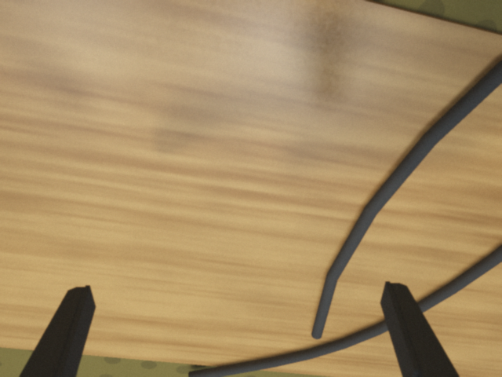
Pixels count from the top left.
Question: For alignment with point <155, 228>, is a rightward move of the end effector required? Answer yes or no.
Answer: no

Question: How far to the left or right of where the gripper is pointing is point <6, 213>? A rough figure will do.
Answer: left by 10 centimeters

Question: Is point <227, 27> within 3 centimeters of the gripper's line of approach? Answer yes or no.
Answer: no

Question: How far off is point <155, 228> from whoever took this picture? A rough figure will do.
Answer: 22 centimeters

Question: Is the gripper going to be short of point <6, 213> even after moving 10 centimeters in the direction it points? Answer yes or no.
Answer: no

